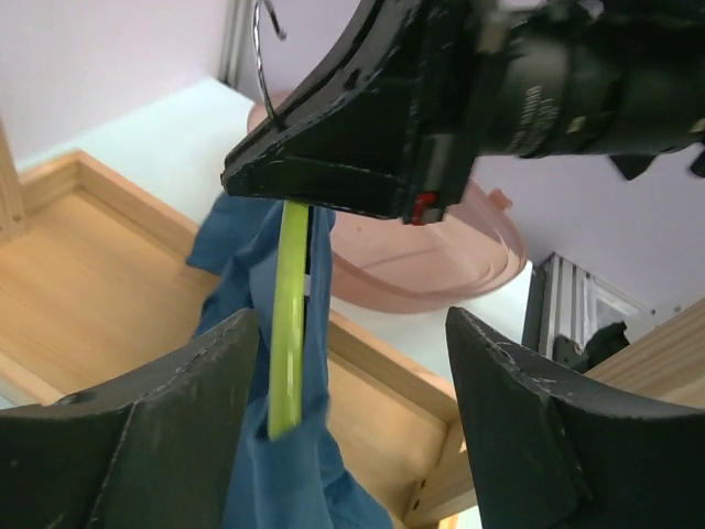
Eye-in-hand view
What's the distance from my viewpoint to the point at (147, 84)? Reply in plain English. The point at (147, 84) appears at a camera distance of 665 millimeters.
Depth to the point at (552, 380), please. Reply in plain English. Looking through the camera, the point at (552, 380) is about 86 millimeters away.
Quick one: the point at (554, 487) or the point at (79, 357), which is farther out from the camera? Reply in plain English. Comparing the point at (554, 487) and the point at (79, 357), the more distant object is the point at (79, 357).
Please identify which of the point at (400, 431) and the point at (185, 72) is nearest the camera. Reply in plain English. The nearer to the camera, of the point at (400, 431) and the point at (185, 72), is the point at (400, 431).
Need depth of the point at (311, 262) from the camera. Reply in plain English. Seen from the camera, the point at (311, 262) lies at a depth of 211 millimeters.
